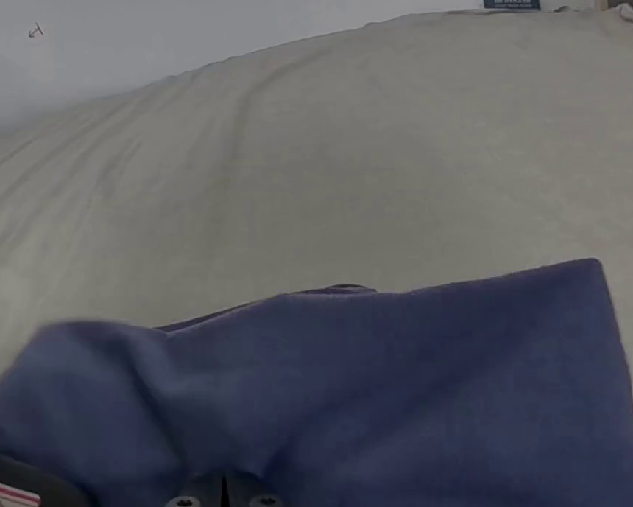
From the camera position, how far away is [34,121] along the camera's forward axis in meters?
1.03

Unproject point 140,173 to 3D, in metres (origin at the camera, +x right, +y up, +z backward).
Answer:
(-0.154, 0.074, -0.347)

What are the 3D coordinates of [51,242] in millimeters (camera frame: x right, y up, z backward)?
(-204, 13, -280)

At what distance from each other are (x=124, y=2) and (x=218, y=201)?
986 mm

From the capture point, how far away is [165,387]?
0.399 feet

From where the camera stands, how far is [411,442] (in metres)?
0.12

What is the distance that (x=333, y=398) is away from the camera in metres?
0.12

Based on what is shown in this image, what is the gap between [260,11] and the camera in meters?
0.96

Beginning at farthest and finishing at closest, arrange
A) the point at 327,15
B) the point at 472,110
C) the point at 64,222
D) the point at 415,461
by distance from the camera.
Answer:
the point at 327,15
the point at 472,110
the point at 64,222
the point at 415,461

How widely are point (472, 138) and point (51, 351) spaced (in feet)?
0.97

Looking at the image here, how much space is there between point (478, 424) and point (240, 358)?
0.08 metres

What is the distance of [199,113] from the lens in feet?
1.52

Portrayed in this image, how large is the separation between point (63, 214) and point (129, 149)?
0.414 feet

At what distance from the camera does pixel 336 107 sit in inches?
15.17

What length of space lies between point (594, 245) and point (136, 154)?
394 millimetres

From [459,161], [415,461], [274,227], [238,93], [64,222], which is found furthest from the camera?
[238,93]

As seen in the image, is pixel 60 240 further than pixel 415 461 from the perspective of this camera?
Yes

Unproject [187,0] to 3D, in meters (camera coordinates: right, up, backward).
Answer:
(-0.297, 0.659, -0.922)

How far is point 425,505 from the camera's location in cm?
10.7

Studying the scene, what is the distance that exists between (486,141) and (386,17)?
875mm

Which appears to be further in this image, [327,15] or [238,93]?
[327,15]

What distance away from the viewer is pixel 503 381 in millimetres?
122

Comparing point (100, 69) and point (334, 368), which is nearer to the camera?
point (334, 368)
